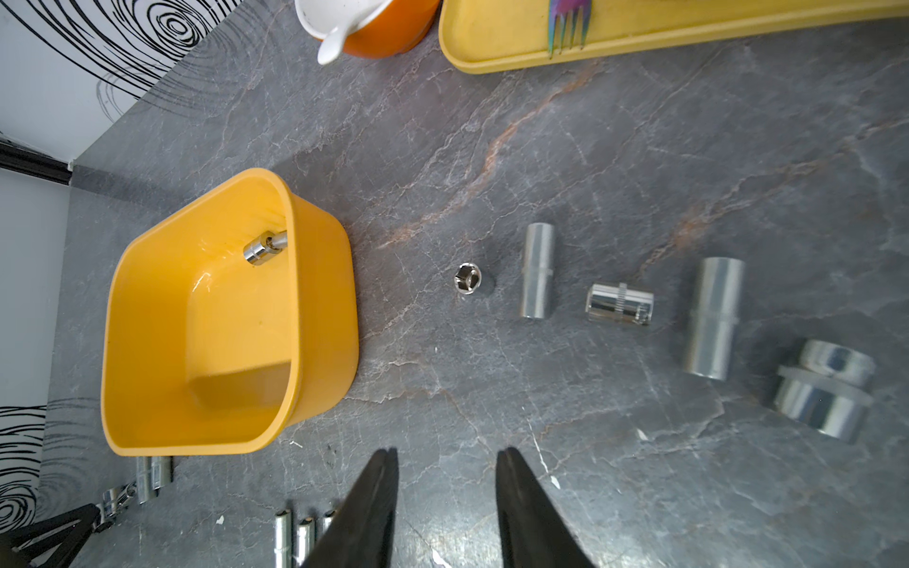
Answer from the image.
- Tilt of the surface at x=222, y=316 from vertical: 90 degrees
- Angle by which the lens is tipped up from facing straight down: 26 degrees
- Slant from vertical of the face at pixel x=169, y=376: 4 degrees
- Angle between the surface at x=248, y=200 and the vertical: 5 degrees
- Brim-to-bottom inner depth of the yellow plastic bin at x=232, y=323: 6.2 cm
